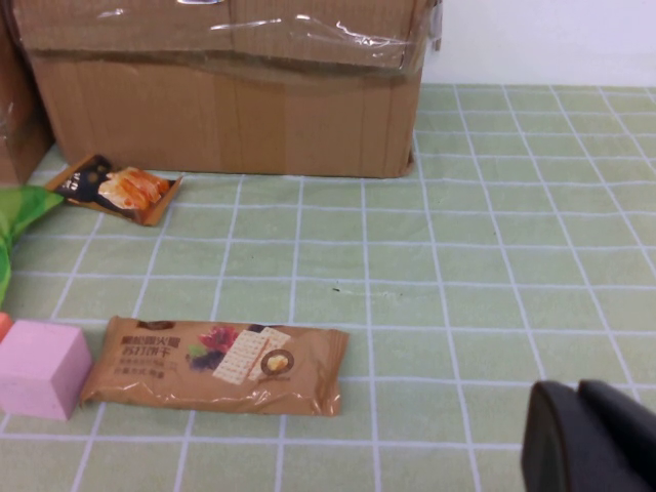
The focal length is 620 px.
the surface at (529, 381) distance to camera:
14 inches.
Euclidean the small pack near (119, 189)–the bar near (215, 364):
7 inches.
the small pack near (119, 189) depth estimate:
18 inches.
